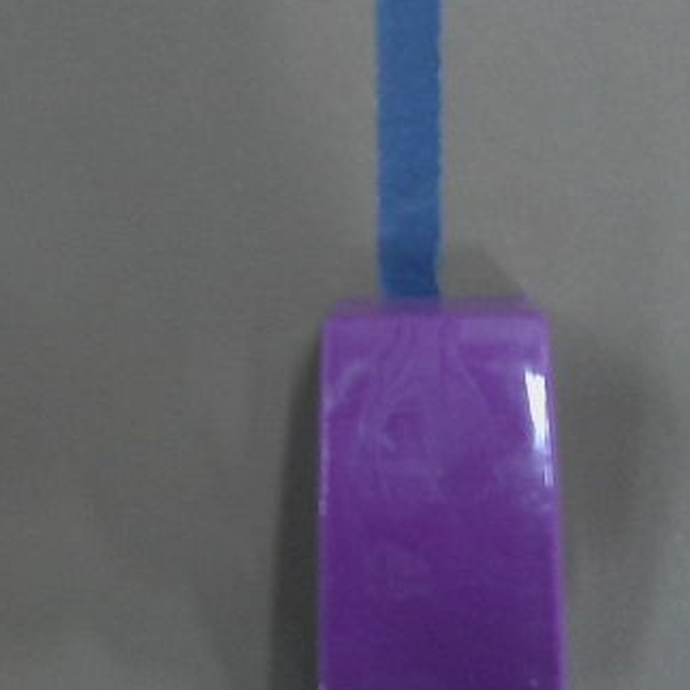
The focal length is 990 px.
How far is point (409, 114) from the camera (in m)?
0.155
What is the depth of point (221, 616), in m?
0.163
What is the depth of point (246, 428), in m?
0.160
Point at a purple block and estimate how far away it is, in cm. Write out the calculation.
Position in the image: (443, 594)
Endpoints: (321, 530), (558, 530)
Size in the image = 558 − 321 = 237 px
True size ≈ 3.1 cm
Depth = focal length × true size / size in the image = 990 × 3.1 / 237 = 12.9 cm
